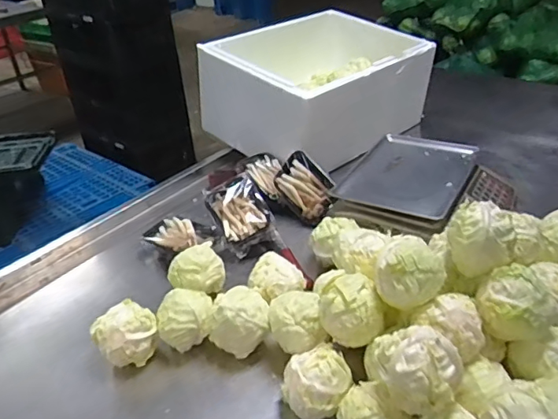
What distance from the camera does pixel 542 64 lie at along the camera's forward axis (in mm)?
2394

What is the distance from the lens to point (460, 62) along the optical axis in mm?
2270

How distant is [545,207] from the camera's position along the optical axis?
1.241 m

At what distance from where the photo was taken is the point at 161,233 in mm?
1171

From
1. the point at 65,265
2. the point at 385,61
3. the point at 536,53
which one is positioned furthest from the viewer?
the point at 536,53

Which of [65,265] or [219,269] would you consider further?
[65,265]

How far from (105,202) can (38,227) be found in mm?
330

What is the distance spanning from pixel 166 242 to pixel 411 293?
0.551m

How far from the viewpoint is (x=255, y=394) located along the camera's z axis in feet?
2.757

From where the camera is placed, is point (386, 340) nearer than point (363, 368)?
Yes

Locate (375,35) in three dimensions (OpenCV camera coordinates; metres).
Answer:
(0.289, -0.517, 1.565)

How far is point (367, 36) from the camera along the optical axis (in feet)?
5.175

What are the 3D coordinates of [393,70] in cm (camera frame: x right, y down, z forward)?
(32.1, -38.8, 146.6)

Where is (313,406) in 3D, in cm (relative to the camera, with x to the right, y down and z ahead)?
(4.9, 27.7, 74.1)

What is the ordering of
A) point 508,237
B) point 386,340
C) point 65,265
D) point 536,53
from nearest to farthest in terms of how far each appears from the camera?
1. point 386,340
2. point 508,237
3. point 65,265
4. point 536,53

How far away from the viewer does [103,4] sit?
7.984 ft

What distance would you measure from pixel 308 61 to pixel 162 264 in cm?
87.0

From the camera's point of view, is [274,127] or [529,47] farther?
[529,47]

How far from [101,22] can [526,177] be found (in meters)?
2.051

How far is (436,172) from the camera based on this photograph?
1196 millimetres

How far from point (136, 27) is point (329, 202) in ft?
5.984

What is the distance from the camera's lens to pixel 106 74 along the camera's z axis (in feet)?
8.930

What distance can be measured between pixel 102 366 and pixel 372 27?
119.0cm
